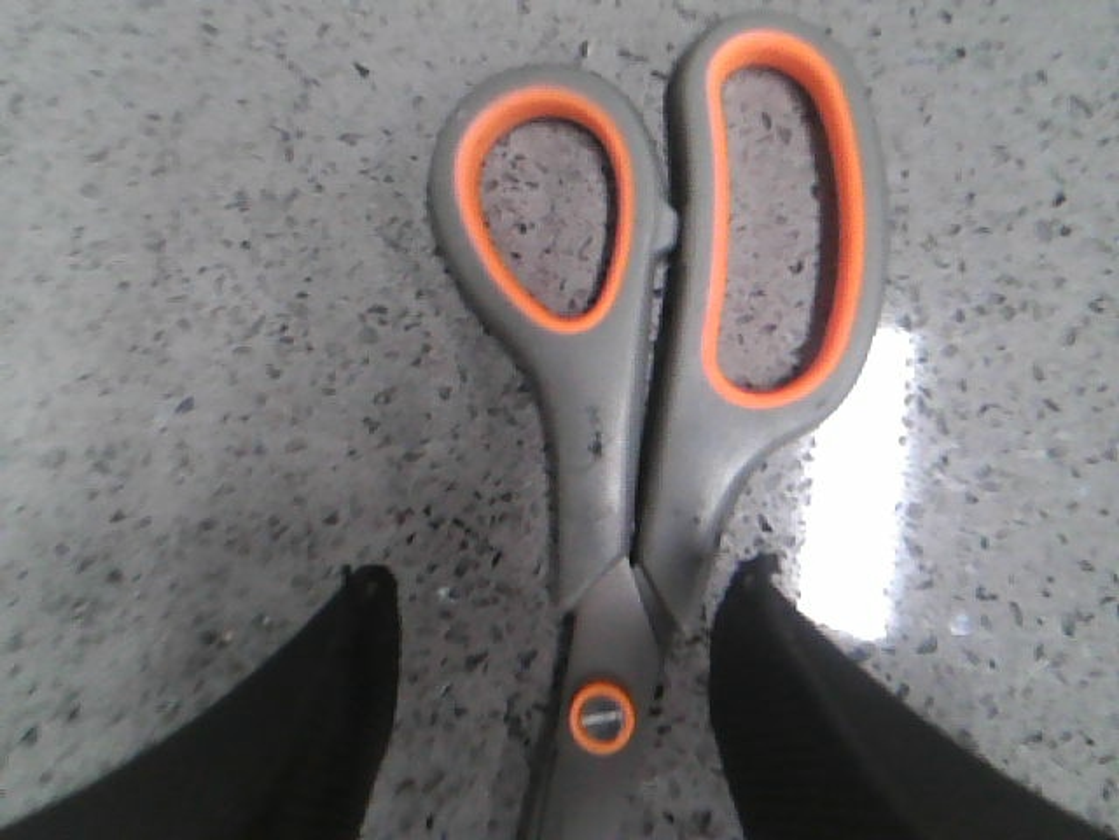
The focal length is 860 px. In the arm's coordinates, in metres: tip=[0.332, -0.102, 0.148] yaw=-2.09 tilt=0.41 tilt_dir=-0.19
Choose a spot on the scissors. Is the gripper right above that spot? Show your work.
Scissors: at (651, 473)
Spot straight below the gripper: (576, 588)
Offset right in the image: about 0.011 m
Offset up in the image: about 0.020 m
Image right, in the arm's axes = (cos(yaw), sin(yaw)) = (cos(-2.09), sin(-2.09)) = (-0.496, -0.868)
Image up, in the arm's axes = (-sin(yaw), cos(yaw)) = (0.868, -0.496)
Move = offset right * image right + offset up * image up = 0.011 * (-0.496, -0.868) + 0.020 * (0.868, -0.496) = (0.012, -0.019) m
Goal = tip + move = (0.332, -0.102) + (0.012, -0.019) = (0.344, -0.121) m
Length of the move = sqrt(0.012^2 + (-0.019)^2) = 0.022 m
Lined up (within 0.02 m)? 0.022 >= 0.02, so no
